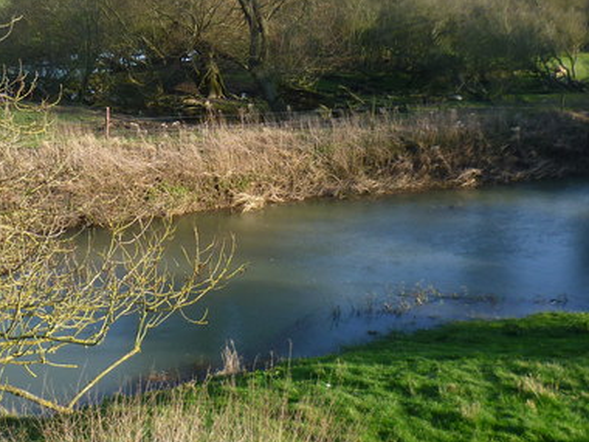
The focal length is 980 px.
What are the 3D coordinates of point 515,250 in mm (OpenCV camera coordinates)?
(4643, 583, 21725)

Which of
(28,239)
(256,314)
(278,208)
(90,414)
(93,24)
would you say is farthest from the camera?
(93,24)

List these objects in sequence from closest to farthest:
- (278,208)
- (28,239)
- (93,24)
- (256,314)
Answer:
1. (28,239)
2. (256,314)
3. (278,208)
4. (93,24)

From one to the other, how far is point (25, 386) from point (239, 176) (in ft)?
40.3

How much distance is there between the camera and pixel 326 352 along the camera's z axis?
15138mm

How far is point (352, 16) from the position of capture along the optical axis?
3254 cm

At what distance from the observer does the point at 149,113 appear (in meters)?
30.3

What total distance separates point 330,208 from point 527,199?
5.43 metres

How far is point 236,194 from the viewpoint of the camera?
24.2m

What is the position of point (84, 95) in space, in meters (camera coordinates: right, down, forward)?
(-6.85, -4.09, 31.29)

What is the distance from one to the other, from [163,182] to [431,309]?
310 inches

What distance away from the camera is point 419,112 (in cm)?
2984

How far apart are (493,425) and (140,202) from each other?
477 inches

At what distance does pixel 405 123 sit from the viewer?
2838 centimetres

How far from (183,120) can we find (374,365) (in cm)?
1772

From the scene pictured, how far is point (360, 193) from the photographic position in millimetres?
26312

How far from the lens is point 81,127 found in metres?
24.3

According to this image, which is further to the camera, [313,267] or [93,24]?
[93,24]

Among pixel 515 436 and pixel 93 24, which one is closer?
pixel 515 436

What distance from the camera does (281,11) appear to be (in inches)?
1223

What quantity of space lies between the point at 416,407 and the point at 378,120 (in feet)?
60.3

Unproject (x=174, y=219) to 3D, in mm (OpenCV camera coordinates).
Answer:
(-2824, -31, 22980)

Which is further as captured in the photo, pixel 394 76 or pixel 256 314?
pixel 394 76
